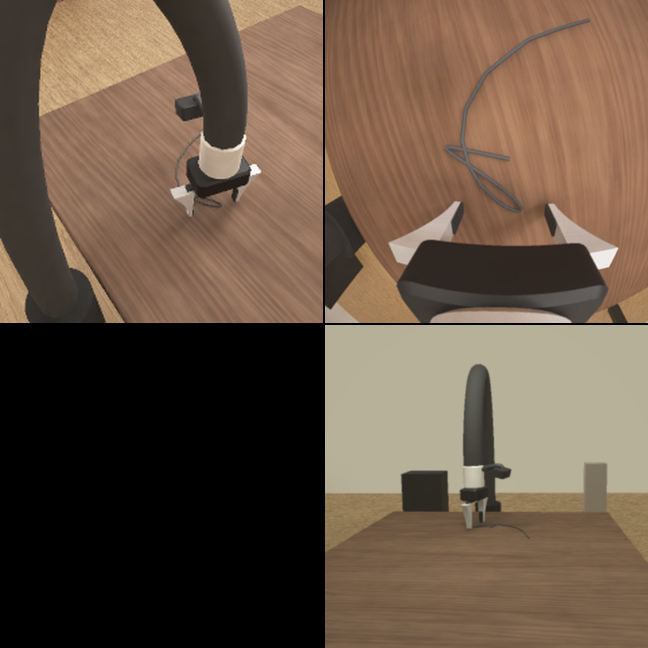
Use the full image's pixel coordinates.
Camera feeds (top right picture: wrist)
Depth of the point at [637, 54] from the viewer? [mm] 102
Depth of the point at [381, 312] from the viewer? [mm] 1444
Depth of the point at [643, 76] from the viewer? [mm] 107
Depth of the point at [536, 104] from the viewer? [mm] 129
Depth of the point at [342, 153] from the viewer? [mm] 161
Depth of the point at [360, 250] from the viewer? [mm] 1074
